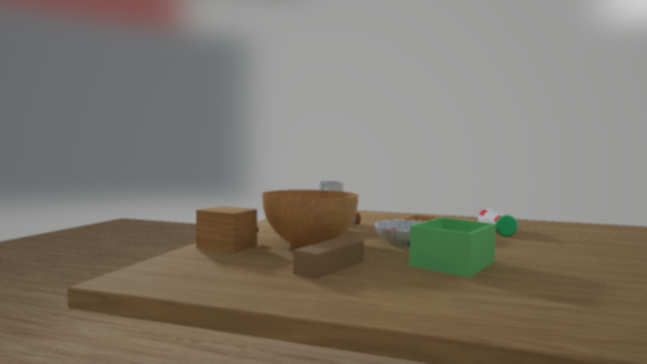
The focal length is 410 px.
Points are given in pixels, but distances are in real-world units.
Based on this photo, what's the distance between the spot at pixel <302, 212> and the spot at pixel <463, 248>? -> About 0.284 m.
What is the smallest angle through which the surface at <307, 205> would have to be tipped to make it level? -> About 86 degrees.
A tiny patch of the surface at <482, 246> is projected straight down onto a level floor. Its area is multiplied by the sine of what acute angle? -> About 0 degrees.
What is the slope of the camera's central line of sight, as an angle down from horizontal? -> About 4 degrees.
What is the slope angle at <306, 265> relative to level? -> About 90 degrees.
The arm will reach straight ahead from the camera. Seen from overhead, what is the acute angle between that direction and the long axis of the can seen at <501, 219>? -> About 3 degrees.
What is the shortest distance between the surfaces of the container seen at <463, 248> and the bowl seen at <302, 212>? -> About 0.135 m.
